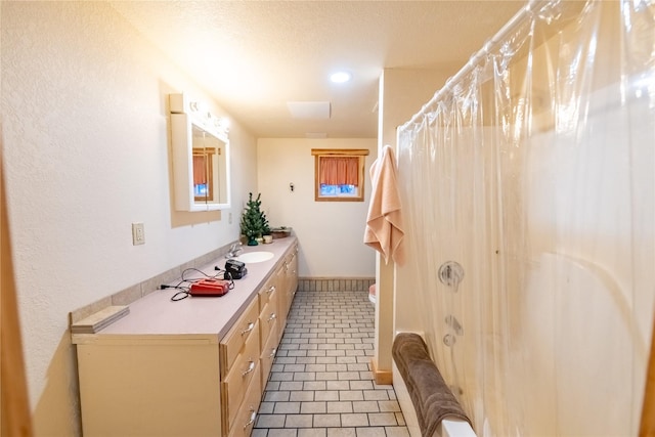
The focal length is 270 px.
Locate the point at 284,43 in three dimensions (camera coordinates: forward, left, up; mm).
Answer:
(1570, 250, 1006)

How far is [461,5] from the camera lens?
1.29m

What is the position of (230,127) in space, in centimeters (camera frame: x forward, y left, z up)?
(291, 103, 97)

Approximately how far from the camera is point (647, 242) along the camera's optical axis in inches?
25.2

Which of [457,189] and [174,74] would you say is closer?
[457,189]

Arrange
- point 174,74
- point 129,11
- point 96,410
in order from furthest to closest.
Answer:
point 174,74 > point 129,11 > point 96,410

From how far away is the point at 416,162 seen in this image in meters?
1.70

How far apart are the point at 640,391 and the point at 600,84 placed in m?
0.75

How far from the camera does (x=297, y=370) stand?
217 cm

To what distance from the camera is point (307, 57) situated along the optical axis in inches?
68.4

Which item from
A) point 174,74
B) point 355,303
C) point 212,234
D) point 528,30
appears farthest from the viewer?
point 355,303

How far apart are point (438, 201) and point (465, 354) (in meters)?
0.75

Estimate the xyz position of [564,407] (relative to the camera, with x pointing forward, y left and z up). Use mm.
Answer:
(922, -800, -640)

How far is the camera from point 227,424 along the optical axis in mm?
1111

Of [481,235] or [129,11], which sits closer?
[481,235]

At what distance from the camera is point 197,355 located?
41.8 inches

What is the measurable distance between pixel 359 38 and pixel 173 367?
183cm

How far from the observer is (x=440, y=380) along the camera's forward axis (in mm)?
1283

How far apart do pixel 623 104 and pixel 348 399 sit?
6.62 feet

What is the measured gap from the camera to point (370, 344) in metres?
2.60

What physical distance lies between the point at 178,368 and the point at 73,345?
413 millimetres

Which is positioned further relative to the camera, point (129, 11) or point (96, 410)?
point (129, 11)

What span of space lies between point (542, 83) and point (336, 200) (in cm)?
338
